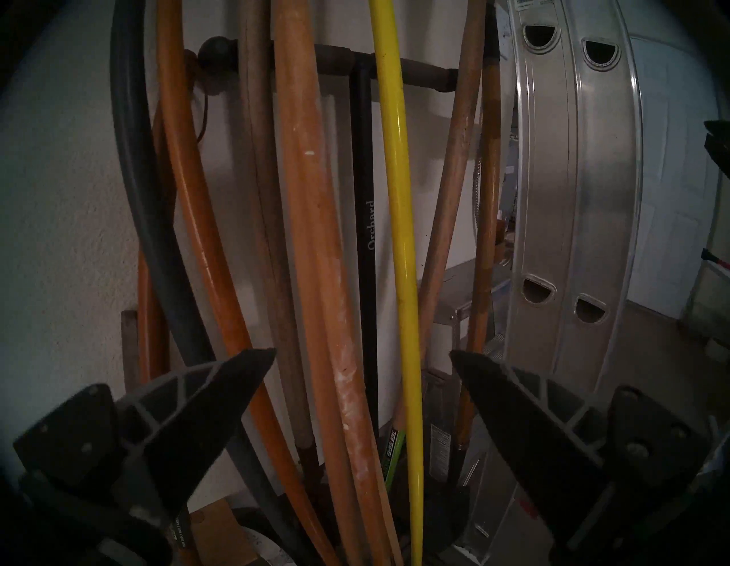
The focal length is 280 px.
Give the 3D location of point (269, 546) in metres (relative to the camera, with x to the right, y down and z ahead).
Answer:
(-0.167, 0.476, 0.410)

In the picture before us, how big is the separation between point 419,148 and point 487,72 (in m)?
0.190

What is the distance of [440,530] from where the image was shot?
606 mm

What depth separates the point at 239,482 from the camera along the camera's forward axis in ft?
1.599

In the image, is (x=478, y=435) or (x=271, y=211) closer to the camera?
(x=271, y=211)

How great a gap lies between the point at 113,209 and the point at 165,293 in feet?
0.399

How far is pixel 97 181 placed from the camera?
0.744 feet

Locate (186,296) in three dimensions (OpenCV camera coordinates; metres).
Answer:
(-0.158, 0.013, 0.236)

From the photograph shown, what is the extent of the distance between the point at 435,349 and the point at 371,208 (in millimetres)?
366

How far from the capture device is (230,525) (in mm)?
427

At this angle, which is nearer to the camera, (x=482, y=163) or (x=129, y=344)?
(x=129, y=344)

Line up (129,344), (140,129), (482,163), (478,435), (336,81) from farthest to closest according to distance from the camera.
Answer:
(478,435), (482,163), (336,81), (129,344), (140,129)

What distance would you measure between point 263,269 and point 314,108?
6.96 inches

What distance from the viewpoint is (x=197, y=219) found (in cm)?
19.9

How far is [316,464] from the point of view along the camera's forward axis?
503mm

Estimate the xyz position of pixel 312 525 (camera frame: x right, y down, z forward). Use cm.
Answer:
(-6.4, 30.7, 30.5)

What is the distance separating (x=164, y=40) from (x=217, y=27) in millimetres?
125

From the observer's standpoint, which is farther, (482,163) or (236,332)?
(482,163)

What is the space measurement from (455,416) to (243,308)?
0.506m

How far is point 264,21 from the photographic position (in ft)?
0.697

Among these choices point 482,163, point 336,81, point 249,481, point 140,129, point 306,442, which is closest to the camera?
point 140,129

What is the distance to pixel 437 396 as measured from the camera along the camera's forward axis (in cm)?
62.4

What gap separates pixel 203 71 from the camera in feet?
0.797
